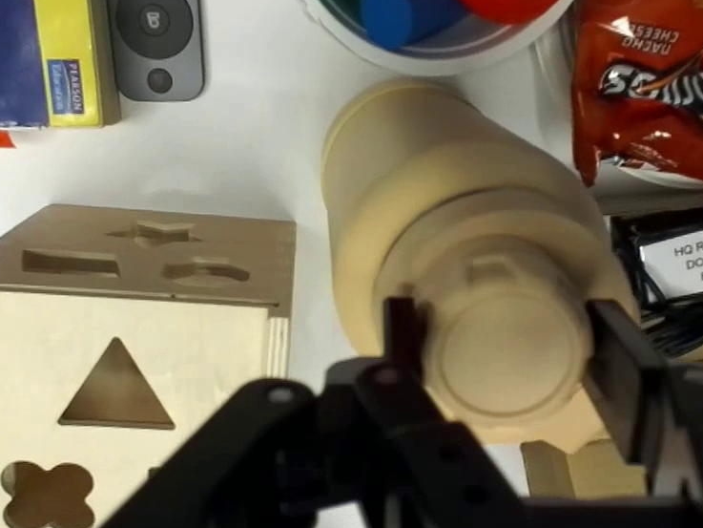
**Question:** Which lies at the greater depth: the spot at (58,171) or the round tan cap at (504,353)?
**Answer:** The spot at (58,171)

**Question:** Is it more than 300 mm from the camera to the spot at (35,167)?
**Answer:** Yes

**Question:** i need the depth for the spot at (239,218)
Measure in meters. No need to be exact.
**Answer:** 0.41 m

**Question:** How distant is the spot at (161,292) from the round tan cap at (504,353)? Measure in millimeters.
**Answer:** 181 mm

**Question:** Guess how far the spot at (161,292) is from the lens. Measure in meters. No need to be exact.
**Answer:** 0.29 m

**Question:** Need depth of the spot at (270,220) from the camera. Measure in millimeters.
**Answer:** 412 mm

